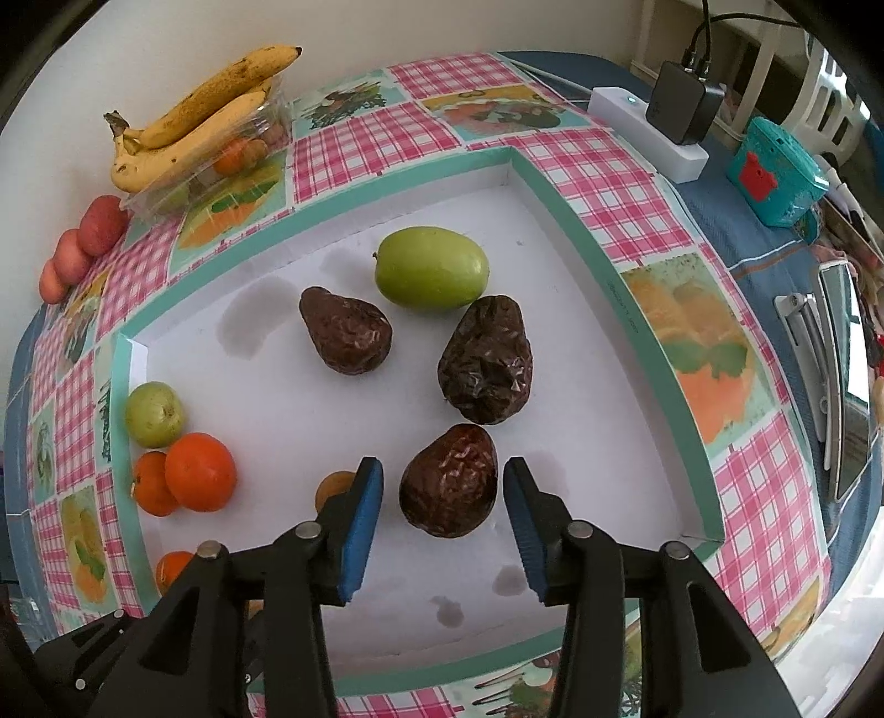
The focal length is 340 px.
Input: Looking at the large dark avocado at [449, 484], how wide is it (centimetres)? Answer in a sentence.
Output: It measures about 4.1 cm.
Input: Would you say the large dark avocado at [449, 484] or the tray at [606, 434] is farther from the camera? Tell me briefly.
Output: The tray.
